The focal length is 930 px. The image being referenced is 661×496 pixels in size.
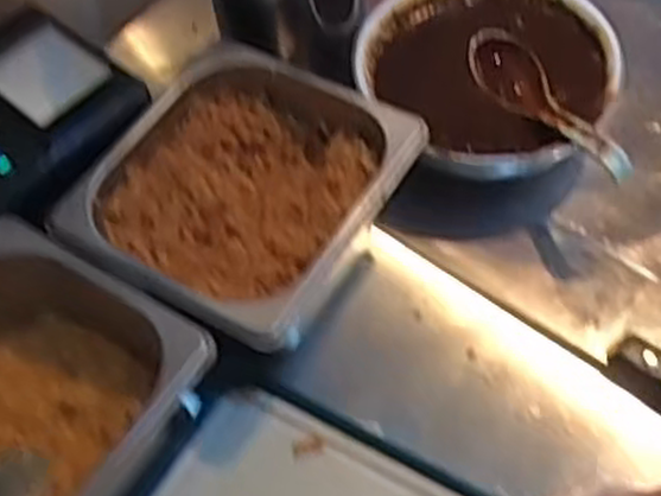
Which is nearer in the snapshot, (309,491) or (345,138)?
(309,491)

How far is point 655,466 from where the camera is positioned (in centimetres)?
52.7

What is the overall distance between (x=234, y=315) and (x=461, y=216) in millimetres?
193

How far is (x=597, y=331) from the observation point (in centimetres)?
57.0

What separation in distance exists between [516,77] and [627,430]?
257 millimetres

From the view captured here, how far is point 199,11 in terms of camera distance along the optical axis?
0.77 metres

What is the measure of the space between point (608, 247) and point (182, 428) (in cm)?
29.9

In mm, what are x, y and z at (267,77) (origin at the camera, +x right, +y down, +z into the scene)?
(-40, -110, 603)

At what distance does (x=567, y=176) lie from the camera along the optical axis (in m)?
0.63

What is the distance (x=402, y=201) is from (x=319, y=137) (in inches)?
2.74

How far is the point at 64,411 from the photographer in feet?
1.79

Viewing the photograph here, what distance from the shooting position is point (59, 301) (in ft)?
1.88

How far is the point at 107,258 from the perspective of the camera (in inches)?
20.79

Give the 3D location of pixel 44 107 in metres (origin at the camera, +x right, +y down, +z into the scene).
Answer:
(-0.178, -0.088, 0.589)

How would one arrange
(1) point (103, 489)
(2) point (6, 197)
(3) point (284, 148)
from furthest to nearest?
(3) point (284, 148), (2) point (6, 197), (1) point (103, 489)

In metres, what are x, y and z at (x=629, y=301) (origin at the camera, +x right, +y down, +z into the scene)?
(0.191, 0.034, 0.588)

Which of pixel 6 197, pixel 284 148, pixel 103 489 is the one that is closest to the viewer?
pixel 103 489

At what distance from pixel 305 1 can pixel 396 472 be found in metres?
0.33

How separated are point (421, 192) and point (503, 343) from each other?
4.67 inches

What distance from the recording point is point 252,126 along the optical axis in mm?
610

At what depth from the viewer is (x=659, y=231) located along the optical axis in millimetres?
620

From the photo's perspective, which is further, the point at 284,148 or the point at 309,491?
the point at 284,148

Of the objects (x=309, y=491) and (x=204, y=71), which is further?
(x=204, y=71)
